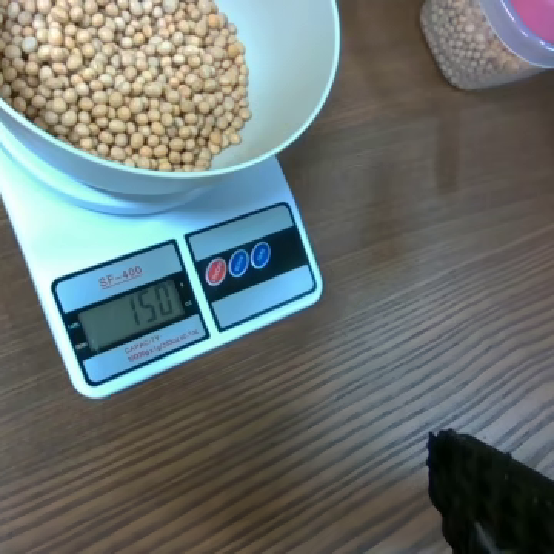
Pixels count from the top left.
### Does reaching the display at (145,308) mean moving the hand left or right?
left

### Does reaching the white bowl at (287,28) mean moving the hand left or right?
right

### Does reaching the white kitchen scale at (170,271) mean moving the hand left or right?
left

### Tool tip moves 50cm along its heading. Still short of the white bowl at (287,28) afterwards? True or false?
false

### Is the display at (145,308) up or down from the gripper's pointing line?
down

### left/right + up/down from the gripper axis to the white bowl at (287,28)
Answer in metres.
right by 0.038m, up by 0.075m

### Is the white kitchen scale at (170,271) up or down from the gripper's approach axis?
down

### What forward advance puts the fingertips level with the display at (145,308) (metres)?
0.153m

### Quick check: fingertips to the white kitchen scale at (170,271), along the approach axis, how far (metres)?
0.167m

